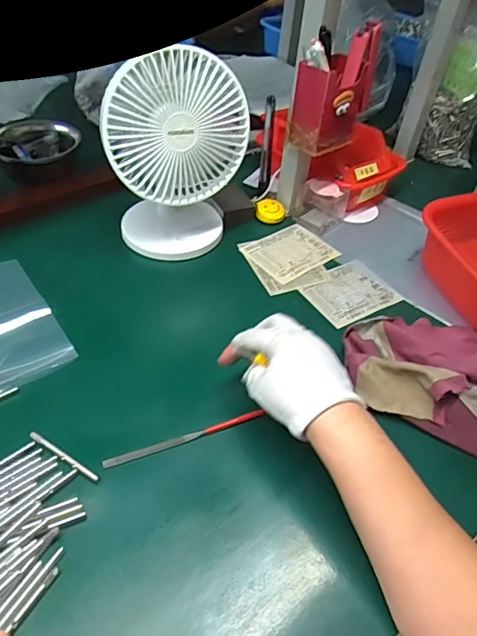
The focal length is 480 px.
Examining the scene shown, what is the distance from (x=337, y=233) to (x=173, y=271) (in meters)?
0.26

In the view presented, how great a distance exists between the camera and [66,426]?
1.445 ft

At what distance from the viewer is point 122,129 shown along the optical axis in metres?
0.52

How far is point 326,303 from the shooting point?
0.59 m

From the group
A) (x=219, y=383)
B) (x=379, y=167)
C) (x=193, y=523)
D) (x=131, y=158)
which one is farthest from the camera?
(x=379, y=167)

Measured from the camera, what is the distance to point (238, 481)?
16.35 inches

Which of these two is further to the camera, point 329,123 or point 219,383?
point 329,123

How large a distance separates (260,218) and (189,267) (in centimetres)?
15.1

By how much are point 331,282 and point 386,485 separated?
31.8cm

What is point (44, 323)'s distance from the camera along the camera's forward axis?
527 millimetres

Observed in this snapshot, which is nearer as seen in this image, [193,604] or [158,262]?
[193,604]

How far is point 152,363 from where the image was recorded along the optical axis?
0.50 metres

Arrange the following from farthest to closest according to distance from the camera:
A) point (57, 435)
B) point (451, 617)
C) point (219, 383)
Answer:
1. point (219, 383)
2. point (57, 435)
3. point (451, 617)

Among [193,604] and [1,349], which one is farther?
[1,349]

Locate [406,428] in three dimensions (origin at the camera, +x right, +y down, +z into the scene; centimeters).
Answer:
(16.1, 10.6, 46.2)

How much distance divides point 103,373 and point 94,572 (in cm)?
18.8

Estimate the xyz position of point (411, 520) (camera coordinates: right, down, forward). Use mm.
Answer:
(121, 142, 338)

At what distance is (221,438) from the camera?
0.44 m

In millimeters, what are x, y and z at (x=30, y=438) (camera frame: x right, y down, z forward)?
(-185, 107, 429)

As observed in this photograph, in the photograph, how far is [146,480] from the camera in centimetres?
40.9

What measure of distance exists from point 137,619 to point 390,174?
682mm

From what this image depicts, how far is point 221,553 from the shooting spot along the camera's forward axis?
0.37 meters

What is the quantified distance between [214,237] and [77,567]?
42.0 centimetres
